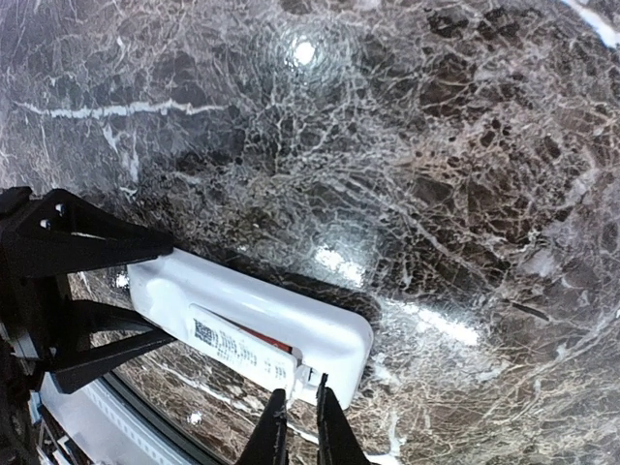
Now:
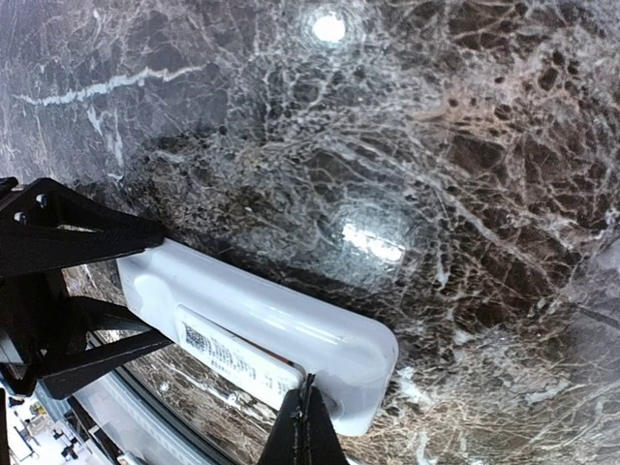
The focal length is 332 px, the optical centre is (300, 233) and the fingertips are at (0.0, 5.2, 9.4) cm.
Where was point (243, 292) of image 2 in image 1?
[249, 292]
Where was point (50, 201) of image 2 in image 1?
[67, 210]
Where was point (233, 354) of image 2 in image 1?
[239, 344]
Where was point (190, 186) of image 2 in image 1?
[204, 204]
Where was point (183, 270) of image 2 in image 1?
[195, 274]
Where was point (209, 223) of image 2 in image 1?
[219, 235]
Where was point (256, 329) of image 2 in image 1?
[260, 322]
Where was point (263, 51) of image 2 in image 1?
[278, 102]
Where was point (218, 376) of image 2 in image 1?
[213, 371]
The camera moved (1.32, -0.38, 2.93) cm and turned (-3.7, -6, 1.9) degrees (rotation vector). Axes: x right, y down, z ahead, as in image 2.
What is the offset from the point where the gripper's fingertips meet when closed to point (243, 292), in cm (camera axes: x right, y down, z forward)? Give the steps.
In image 1: (249, 292)
Lens distortion: small
Without the rotation = (249, 292) rotated by (3.7, 6, -1.9) degrees = (286, 271)
Shift in x = 286 − 243 = 43 px
Pixels from centre = 286 − 300 = -14 px
Depth = (focal length × move right − pixels from centre × move ahead) ÷ shift = (332 × 1.32 − (-14) × 2.93) ÷ 43 = (438.24 − (-41.02)) ÷ 43 = 479.26 ÷ 43 = 11.1 cm
Right of the camera = (x − centre x) × depth ÷ focal length = (243 − 300) × 11.1 ÷ 332 = -1.9 cm
Down from the camera = (y − centre y) × depth ÷ focal length = (292 − 233) × 11.1 ÷ 332 = 2.0 cm
From the fingertips = (right, down, depth) − fingertips = (-1.9, 2.0, 11.1) − (0.0, 5.2, 9.4) = (-1.9, -3.2, 1.7) cm
Would the fingertips close on that exact spot? no
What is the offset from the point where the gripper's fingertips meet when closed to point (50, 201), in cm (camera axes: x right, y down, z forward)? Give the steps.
In image 1: (67, 210)
Lens distortion: too large to triangulate
Depth by eye ≈ 12.7 cm
Right of the camera ≈ -11.9 cm
Down from the camera ≈ -1.5 cm
From the fingertips = (right, down, depth) − fingertips = (-11.9, -1.5, 12.7) − (0.0, 5.2, 9.4) = (-11.9, -6.7, 3.3) cm
Would the fingertips close on that exact spot? no
